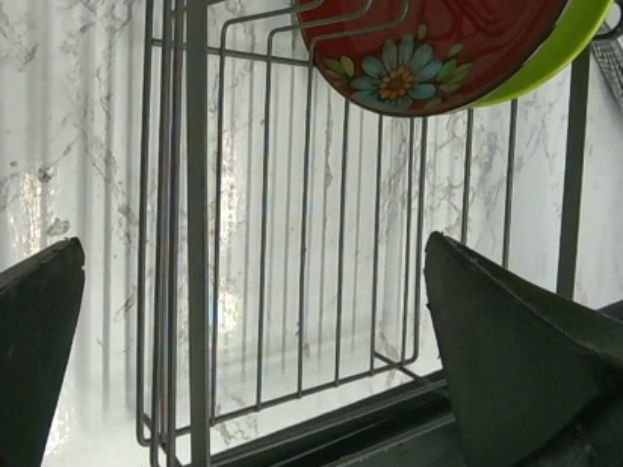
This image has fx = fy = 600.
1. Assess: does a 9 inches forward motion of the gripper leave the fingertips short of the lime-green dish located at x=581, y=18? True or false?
false
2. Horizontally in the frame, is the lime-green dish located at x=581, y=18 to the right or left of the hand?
right
